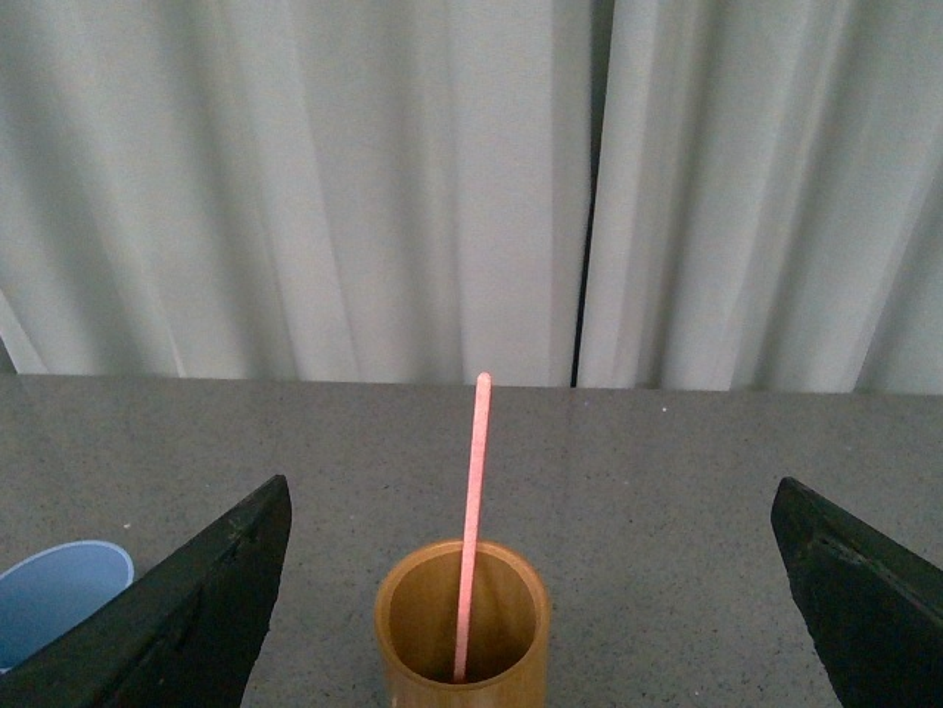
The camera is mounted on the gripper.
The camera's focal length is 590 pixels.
Q: For alignment with the blue cup at (64, 583), would you move the gripper left or right?
[A] left
[B] right
A: [A] left
Q: What's the range from the camera to the blue cup at (64, 583)?
[A] 33 centimetres
[B] 54 centimetres
A: [A] 33 centimetres
